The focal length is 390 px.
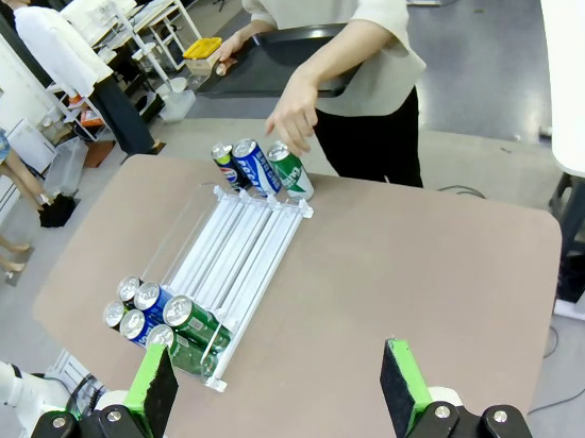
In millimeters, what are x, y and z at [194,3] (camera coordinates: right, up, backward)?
(-1443, 3203, -5011)

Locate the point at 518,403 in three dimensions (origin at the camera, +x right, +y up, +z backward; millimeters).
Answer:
(314, -252, -429)

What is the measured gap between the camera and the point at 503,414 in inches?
3.37

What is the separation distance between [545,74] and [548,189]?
0.91 m

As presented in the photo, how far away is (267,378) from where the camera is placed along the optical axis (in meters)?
0.59

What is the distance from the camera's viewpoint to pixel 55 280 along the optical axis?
37.73 inches

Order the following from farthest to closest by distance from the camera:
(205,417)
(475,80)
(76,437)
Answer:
(475,80)
(205,417)
(76,437)

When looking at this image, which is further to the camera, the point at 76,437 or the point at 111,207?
the point at 111,207

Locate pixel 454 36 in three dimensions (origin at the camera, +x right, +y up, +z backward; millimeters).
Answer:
(1155, 1305, -2387)

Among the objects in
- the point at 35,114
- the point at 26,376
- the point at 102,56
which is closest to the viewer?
the point at 26,376

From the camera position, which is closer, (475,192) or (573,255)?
(573,255)

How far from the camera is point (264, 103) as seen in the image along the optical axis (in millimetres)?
2683

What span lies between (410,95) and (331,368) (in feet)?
2.40

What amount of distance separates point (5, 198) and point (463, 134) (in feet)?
14.30

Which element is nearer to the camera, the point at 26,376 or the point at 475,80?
the point at 26,376

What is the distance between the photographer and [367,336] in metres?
0.57

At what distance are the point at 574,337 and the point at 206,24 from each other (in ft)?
15.28

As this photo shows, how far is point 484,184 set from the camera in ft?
5.42

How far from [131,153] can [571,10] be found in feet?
9.37

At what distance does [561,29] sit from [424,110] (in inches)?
48.05

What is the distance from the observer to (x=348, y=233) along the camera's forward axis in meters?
0.70

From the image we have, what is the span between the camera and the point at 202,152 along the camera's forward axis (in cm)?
261.7

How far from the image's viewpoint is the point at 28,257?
276.8 cm
